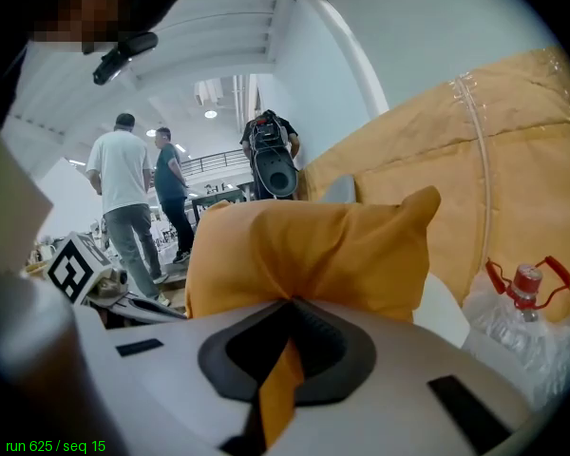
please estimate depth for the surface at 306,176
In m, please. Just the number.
1.34
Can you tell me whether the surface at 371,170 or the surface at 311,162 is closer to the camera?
surface at 371,170
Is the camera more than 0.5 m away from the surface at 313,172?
Yes
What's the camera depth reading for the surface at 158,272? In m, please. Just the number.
1.23
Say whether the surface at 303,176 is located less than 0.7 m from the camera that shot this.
No
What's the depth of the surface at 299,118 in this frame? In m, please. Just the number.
1.24
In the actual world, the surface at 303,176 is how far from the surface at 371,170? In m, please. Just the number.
0.89
